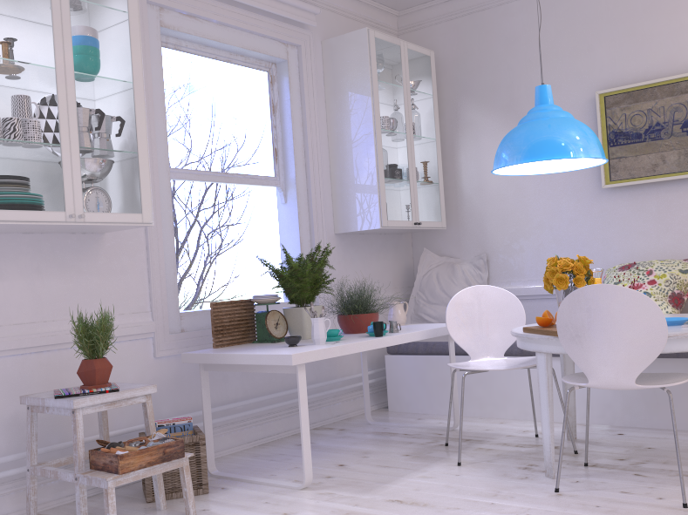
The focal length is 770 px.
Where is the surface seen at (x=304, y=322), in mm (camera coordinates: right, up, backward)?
(-207, -346, -4085)

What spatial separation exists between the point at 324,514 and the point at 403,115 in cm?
303

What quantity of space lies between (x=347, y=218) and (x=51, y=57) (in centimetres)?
237

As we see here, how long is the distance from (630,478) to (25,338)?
8.86ft

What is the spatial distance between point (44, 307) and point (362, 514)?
1.73 meters

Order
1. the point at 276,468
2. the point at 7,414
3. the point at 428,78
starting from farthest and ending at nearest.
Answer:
the point at 428,78 → the point at 276,468 → the point at 7,414

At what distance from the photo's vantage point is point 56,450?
3.56m

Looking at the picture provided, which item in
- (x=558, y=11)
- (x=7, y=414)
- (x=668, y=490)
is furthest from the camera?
(x=558, y=11)

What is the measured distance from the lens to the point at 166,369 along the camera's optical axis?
408cm

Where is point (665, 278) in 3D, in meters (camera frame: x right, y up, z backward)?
(1.89, -0.12, -4.50)

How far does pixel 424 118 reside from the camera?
18.1 feet

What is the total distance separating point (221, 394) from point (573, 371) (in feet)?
6.33

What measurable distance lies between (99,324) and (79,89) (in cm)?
101

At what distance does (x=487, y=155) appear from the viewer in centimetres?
557

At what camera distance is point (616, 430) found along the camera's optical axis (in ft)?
13.7

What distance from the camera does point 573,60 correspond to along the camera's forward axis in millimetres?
5158

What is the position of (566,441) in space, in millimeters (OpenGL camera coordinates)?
(1162, -961, -3998)

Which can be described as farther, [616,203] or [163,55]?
[616,203]

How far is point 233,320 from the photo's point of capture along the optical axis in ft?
13.3

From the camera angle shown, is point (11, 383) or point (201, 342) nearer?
point (11, 383)

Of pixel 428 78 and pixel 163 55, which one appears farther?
pixel 428 78

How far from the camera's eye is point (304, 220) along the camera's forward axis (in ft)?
16.7

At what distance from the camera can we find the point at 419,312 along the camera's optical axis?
18.4 ft
